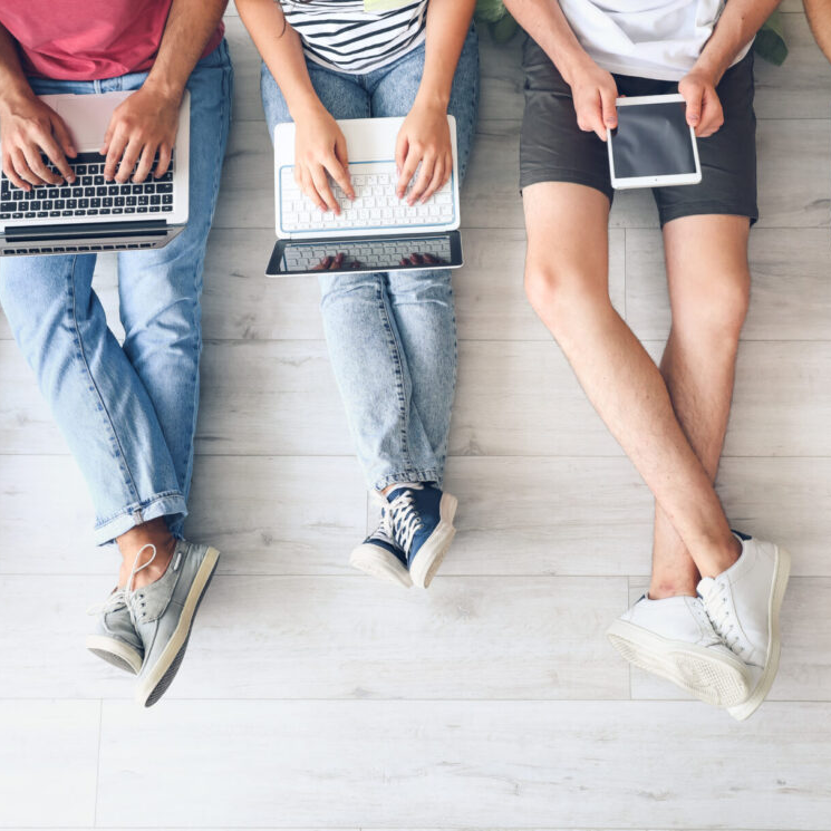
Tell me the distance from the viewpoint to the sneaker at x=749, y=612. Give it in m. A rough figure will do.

Around 1.4 meters.

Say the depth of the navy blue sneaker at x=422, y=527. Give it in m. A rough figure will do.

The navy blue sneaker at x=422, y=527 sits about 1.5 meters away.

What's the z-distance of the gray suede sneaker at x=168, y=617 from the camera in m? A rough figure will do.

Depth: 1.5 meters.

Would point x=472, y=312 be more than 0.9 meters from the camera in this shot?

yes

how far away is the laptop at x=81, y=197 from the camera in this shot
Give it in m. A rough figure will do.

Looks like 1.5 meters.

